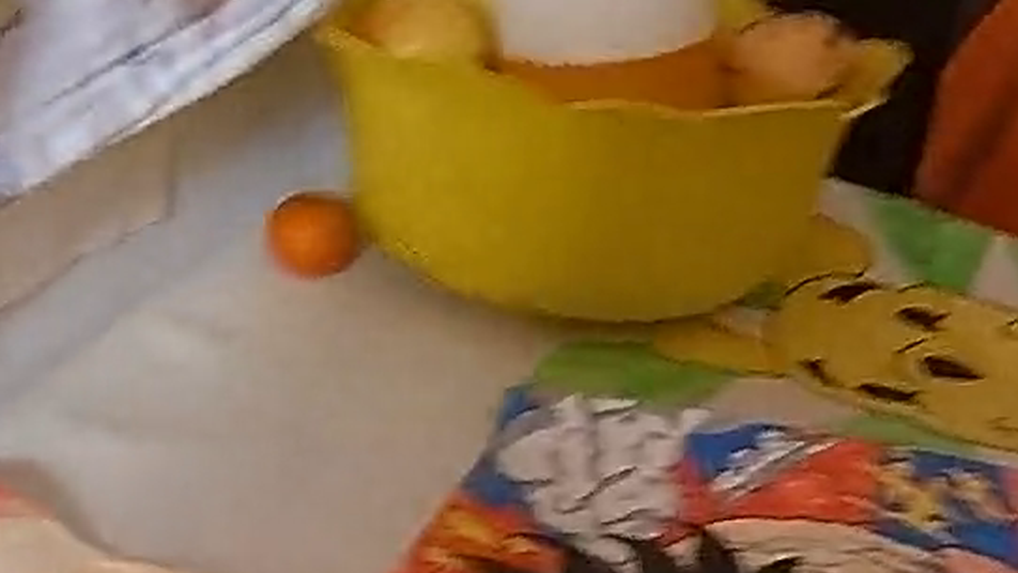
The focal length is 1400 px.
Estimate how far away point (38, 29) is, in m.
0.340
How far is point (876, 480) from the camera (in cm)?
41.1
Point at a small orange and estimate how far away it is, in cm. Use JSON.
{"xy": [314, 228], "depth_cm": 50.2}
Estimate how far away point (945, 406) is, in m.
0.491
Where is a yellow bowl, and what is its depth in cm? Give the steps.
Location: (607, 211)
Opposite edges: (349, 133), (817, 191)
Apparent size = sqrt((817 - 349)^2 + (191 - 133)^2) = 472 px
Actual size: about 16.6 cm
Depth = focal length * actual size / apparent size = 1400 * 16.6 / 472 = 49.2 cm
